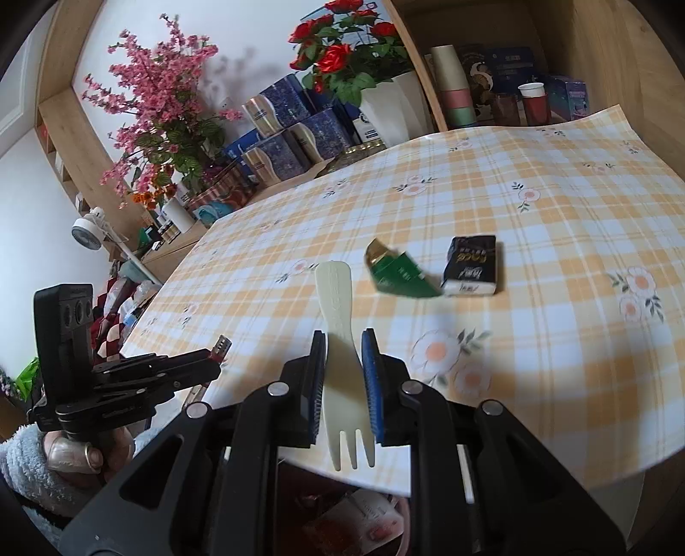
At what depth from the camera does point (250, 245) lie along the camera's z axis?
51.3 centimetres

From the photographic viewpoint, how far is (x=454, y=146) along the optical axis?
1.440 ft

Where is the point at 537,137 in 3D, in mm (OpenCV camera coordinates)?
(369, -261, 348)

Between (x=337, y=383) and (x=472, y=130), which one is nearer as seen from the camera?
(x=337, y=383)

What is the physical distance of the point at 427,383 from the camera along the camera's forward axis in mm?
175

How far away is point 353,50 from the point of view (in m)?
0.385

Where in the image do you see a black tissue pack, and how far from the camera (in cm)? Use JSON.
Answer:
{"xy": [471, 265], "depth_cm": 20.8}

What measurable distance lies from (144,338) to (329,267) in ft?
1.861

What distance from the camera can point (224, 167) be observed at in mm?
1031

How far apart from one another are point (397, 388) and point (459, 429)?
0.026m

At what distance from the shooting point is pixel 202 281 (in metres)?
0.508

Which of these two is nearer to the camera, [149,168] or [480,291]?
[480,291]

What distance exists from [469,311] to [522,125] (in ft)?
1.752

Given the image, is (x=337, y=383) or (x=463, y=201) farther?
(x=463, y=201)

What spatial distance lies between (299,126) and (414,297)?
0.762 m

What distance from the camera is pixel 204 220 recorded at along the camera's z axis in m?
0.929

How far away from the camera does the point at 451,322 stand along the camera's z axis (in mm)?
203

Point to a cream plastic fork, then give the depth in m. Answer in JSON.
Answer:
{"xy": [338, 300], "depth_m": 0.139}

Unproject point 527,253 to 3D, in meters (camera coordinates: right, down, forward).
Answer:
(0.178, -0.020, 0.209)
